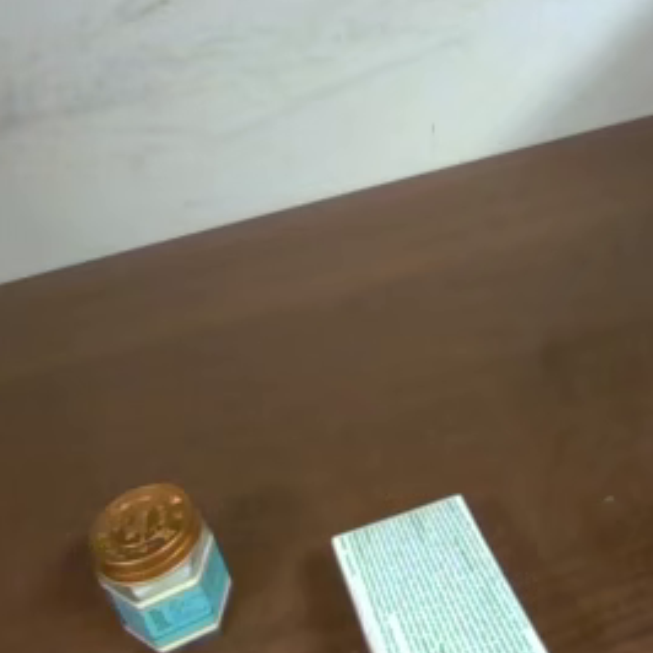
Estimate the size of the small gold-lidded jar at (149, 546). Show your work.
True span ~ 6.0 cm
Opposite edges: (123, 493), (195, 638)
Apparent span = sqrt((195 - 123)**2 + (638 - 493)**2) = 162 px
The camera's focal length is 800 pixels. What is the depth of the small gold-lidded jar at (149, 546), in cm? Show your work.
Depth = focal length * true span / apparent span = 800 * 6.0 / 162 = 29.6 cm
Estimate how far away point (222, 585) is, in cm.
30.3
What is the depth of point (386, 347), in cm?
43.5
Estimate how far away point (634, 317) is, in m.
0.403
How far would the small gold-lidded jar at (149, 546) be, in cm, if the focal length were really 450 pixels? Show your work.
Depth = focal length * true span / apparent span = 450 * 6.0 / 162 = 16.7 cm
